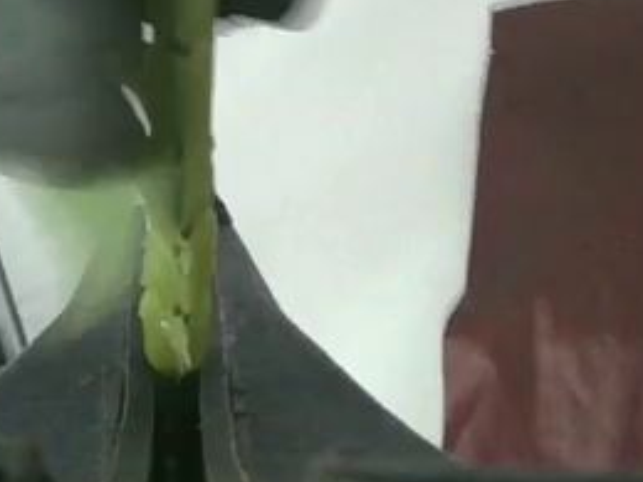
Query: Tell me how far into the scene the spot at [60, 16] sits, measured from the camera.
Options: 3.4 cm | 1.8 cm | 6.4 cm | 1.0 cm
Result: 6.4 cm
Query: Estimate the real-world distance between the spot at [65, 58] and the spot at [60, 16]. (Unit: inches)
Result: 0.1 in
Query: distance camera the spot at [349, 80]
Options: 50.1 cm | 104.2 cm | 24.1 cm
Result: 50.1 cm
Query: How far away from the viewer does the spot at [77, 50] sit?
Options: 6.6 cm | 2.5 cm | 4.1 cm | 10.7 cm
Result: 6.6 cm
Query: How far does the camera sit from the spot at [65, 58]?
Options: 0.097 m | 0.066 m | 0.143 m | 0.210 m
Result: 0.066 m
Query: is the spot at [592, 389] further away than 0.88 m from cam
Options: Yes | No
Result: No
